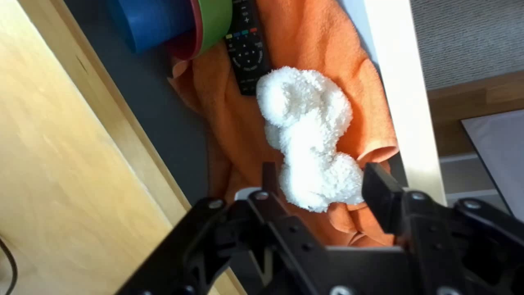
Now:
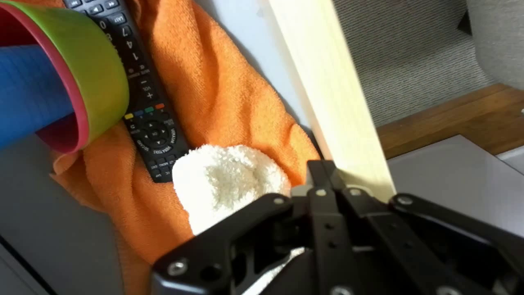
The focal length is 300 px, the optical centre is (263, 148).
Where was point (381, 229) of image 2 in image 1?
on the gripper
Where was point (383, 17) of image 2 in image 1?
out of view
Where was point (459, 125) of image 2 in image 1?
out of view
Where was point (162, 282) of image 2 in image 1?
on the gripper
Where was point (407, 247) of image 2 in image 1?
on the gripper
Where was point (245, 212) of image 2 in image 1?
on the gripper
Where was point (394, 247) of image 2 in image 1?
on the gripper
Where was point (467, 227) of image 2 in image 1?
on the gripper
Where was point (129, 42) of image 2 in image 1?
out of view
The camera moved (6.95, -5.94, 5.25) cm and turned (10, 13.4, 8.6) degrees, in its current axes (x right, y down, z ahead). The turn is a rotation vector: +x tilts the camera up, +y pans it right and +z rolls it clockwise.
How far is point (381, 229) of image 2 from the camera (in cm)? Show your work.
Same point in image 1: it moves with the camera, so can't triangulate
Depth ≈ 9.5 cm
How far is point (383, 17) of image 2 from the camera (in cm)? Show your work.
Same point in image 1: out of view, so can't triangulate
Depth ≈ 83.0 cm
